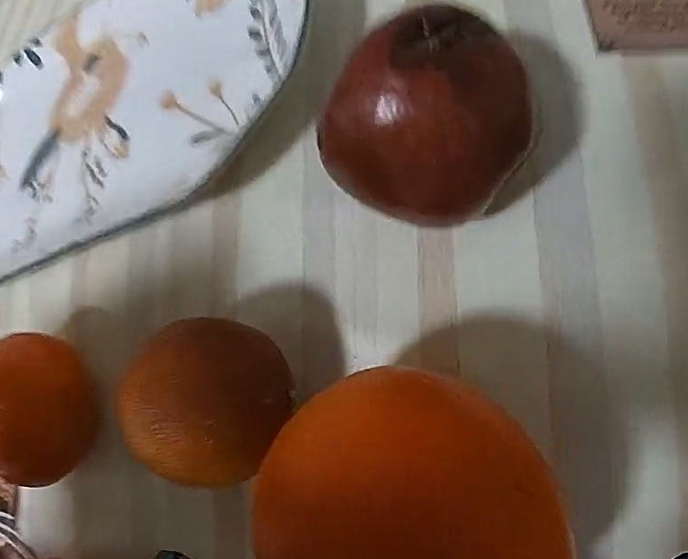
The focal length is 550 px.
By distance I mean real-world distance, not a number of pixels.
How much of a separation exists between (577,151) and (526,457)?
111 millimetres

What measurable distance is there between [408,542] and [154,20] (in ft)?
0.92

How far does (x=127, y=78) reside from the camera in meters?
0.26

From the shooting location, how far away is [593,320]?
0.16m

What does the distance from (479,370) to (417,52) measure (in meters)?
0.10

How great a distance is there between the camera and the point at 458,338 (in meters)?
0.17

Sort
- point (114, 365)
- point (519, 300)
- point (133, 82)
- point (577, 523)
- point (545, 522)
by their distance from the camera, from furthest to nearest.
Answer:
1. point (133, 82)
2. point (114, 365)
3. point (519, 300)
4. point (577, 523)
5. point (545, 522)

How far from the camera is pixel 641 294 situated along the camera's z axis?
15.4cm

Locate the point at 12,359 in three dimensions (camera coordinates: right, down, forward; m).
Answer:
(-0.136, 0.024, 0.195)

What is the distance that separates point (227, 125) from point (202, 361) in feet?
0.35

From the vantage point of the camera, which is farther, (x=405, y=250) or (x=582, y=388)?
(x=405, y=250)

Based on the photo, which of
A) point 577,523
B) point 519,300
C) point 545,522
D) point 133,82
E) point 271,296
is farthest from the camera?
point 133,82

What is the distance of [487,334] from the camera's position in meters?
0.17

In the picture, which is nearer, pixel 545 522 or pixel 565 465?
pixel 545 522

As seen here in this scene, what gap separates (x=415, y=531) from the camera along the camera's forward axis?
10.1cm

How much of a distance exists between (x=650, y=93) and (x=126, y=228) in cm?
22.1

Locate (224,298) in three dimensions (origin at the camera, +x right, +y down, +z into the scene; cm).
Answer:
(-4.6, 0.6, 21.0)

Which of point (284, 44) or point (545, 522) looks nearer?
point (545, 522)

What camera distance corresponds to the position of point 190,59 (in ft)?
0.80

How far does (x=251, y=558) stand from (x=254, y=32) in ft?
0.71

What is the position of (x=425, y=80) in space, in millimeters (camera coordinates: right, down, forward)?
(19, -51, 133)

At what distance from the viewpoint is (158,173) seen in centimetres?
23.0

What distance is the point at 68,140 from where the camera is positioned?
27.0cm
